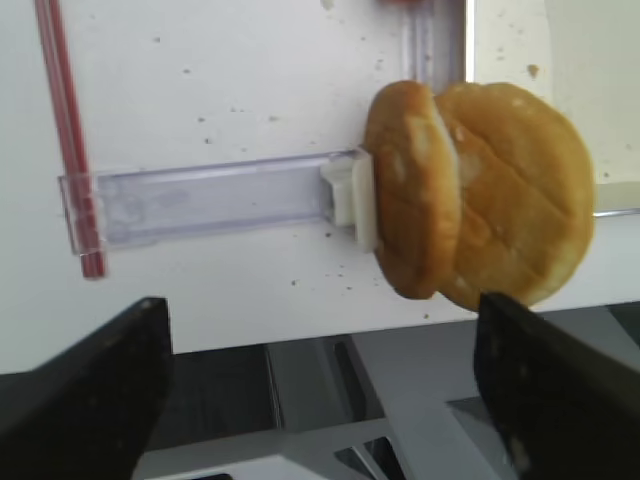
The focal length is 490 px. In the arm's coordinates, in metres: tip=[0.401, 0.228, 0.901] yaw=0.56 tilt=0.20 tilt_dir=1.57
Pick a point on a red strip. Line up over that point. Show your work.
Red strip: at (83, 225)
Going straight down, the gripper lands at: (293, 217)
Error right in the image ~ -0.103 m
Error up in the image ~ -0.001 m
Image right, in the arm's axes = (cos(yaw), sin(yaw)) = (cos(0.56), sin(0.56)) = (0.847, 0.531)
Image up, in the arm's axes = (-sin(yaw), cos(yaw)) = (-0.531, 0.847)
Move = error right * image right + error up * image up = -0.103 * (0.847, 0.531) + (-0.001) * (-0.531, 0.847) = (-0.087, -0.056) m
Goal = tip + move = (0.401, 0.228) + (-0.087, -0.056) = (0.314, 0.172) m
Distance to move = sqrt((-0.087)**2 + (-0.056)**2) = 0.103 m
Lined up to begin with (within 0.02 m)? 0.103 >= 0.02, so no
